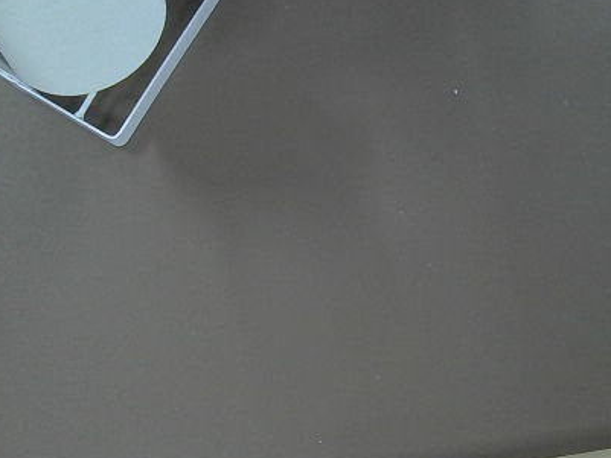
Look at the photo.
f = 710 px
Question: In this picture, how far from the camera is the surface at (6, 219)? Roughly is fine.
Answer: Measured from the camera, the surface at (6, 219) is 391 millimeters away.

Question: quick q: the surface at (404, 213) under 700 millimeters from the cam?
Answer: Yes

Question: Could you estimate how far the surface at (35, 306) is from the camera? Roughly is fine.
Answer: As far as I can tell, the surface at (35, 306) is 382 millimeters from the camera.

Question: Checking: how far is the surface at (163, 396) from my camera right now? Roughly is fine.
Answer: The surface at (163, 396) lies at roughly 372 millimeters from the camera.

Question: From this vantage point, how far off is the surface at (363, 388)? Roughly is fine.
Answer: The image puts the surface at (363, 388) at a depth of 369 millimeters.

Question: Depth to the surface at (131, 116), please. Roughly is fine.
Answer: From the viewpoint of this photo, the surface at (131, 116) is 392 millimeters away.

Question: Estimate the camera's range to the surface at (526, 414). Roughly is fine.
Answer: The estimated depth of the surface at (526, 414) from the camera is 364 millimeters.

